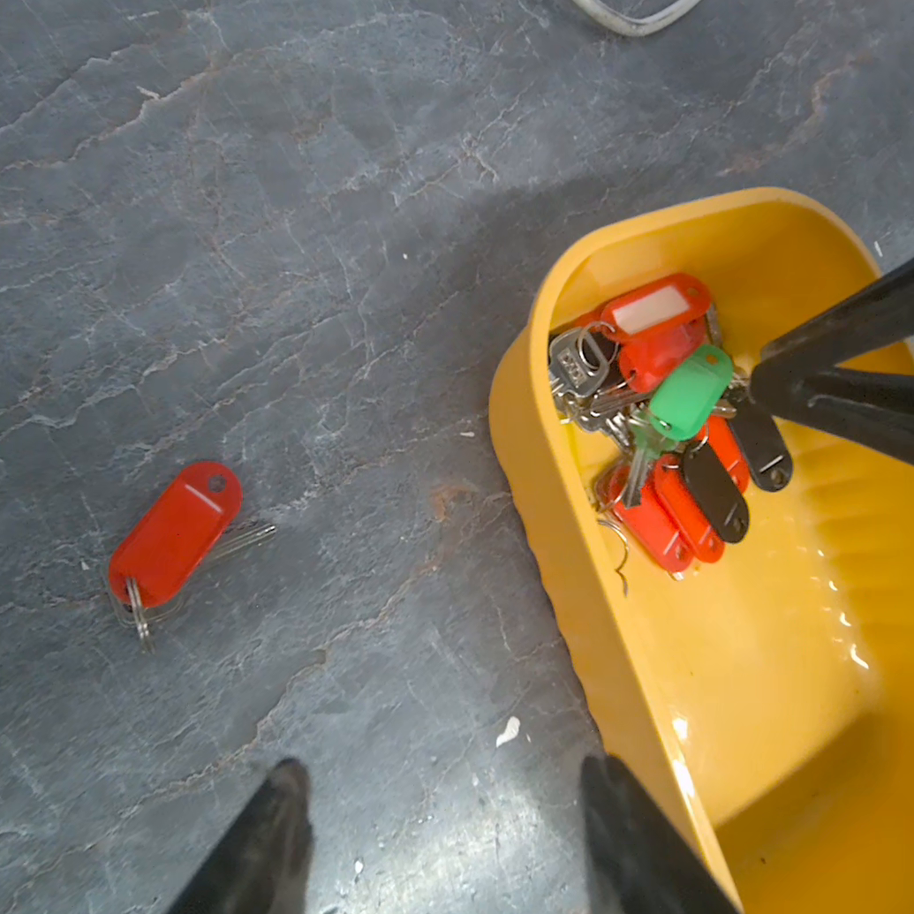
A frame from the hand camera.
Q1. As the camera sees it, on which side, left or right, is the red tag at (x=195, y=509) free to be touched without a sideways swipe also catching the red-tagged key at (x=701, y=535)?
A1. left

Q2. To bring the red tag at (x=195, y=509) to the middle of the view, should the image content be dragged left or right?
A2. right

